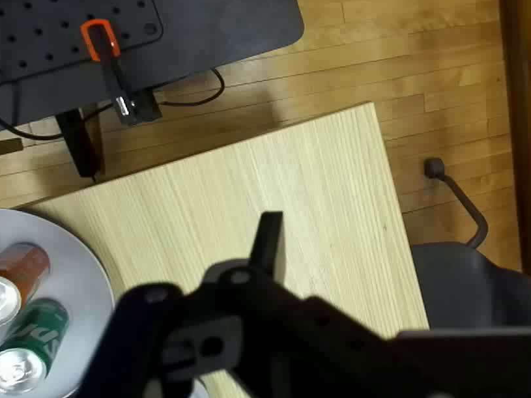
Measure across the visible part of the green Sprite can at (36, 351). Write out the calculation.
Physical size ≈ 5.3 cm
Edge pixels: (9, 333), (52, 362)
Apparent size = √((52 − 9)² + (362 − 333)²) = 52 px
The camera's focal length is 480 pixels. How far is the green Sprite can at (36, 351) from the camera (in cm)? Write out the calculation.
Distance = focal length × physical size ÷ apparent size = 480 × 5.3 ÷ 52 = 48.9 cm
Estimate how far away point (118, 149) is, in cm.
125.0
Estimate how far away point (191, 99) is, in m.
1.267
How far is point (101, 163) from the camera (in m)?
1.244
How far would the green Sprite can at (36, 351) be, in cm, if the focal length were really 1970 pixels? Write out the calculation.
Distance = focal length × physical size ÷ apparent size = 1970 × 5.3 ÷ 52 = 200.8 cm
